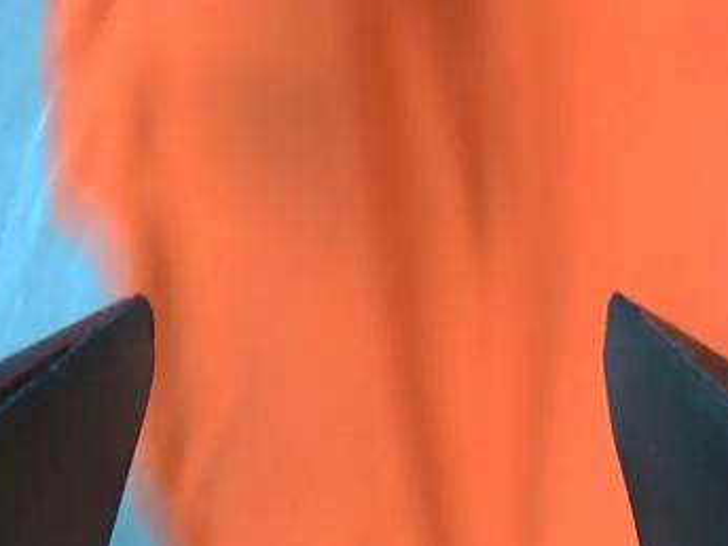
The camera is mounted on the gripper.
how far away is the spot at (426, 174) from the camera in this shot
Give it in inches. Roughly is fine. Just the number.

14

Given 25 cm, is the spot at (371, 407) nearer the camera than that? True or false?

false

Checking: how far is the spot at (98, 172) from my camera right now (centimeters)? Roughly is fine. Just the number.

47

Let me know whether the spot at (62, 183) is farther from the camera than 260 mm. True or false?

true

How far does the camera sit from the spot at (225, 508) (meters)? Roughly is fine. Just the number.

0.44

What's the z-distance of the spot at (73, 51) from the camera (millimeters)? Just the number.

468

